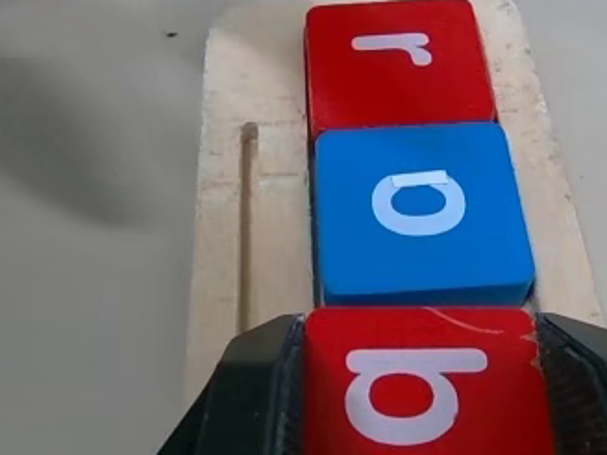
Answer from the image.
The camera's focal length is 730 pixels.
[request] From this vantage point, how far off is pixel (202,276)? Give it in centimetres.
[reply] ~11.2 centimetres
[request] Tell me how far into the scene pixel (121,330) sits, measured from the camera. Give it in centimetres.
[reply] ~11.3 centimetres
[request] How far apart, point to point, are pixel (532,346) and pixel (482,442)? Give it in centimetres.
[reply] ~1.4 centimetres
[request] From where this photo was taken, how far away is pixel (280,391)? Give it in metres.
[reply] ~0.074 metres
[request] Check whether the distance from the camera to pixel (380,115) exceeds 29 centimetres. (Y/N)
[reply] N
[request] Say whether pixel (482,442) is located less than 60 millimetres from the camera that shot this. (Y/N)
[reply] N
